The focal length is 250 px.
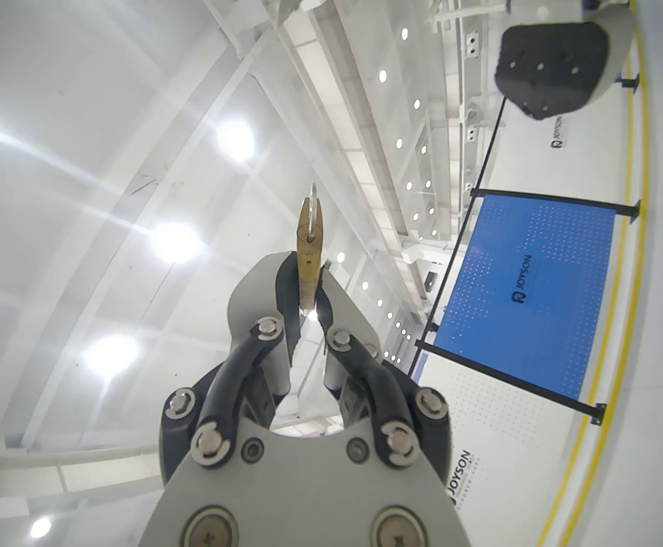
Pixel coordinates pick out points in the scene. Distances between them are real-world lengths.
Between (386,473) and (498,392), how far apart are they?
82.77 inches

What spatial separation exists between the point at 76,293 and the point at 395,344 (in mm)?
14386

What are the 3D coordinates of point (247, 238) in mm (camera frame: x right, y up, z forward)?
(-2310, 1359, 8752)

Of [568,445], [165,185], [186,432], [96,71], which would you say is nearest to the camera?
[186,432]

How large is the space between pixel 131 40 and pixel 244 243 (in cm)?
586.9

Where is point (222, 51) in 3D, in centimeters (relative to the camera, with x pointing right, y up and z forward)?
(-246.5, 612.3, 637.8)

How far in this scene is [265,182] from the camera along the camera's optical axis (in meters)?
8.46

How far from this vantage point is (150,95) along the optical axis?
228.54 inches

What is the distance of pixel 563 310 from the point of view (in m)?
1.60

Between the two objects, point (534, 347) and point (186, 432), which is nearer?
point (186, 432)

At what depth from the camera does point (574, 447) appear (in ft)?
4.37

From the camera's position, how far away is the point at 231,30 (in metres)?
6.24

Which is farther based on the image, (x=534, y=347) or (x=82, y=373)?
(x=82, y=373)

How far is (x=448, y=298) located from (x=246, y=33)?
28.652ft

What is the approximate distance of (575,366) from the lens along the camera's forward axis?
1.47 metres

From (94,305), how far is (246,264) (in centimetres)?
449.7

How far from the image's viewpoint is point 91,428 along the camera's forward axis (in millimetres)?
6339

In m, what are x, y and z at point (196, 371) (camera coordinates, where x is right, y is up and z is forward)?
(-4.242, -3.463, 8.891)

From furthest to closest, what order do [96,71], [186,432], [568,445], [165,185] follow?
[165,185], [96,71], [568,445], [186,432]

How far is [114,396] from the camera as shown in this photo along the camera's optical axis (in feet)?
22.21

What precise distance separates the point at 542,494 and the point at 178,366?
9378mm

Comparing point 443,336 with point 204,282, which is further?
point 204,282

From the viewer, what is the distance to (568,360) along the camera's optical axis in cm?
149.4
